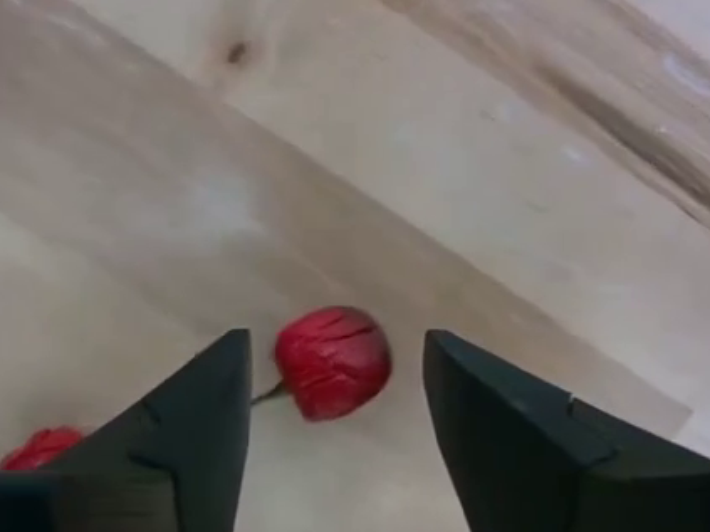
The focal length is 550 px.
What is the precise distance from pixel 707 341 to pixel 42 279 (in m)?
0.14

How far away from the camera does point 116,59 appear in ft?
0.34

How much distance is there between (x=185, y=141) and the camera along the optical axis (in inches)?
4.23

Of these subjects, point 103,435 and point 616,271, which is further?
point 616,271

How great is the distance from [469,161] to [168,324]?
0.07 meters

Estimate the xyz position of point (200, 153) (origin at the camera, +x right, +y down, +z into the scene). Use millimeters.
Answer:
(-31, -23, 108)

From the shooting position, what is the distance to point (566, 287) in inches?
4.73

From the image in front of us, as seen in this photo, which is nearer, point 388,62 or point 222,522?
point 222,522

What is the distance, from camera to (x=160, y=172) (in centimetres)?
10.8

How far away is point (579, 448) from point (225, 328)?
0.07 meters

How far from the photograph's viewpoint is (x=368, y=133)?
11.1cm

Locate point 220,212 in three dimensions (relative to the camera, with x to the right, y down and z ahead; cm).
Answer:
(-2.8, -1.1, 11.0)

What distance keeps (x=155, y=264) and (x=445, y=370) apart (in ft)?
0.20

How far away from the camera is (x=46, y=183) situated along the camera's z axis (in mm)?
106

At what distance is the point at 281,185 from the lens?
11.1 centimetres

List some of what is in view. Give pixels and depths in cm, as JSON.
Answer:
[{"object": "small red cherry", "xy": [331, 361], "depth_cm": 11.2}]

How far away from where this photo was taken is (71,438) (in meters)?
0.11
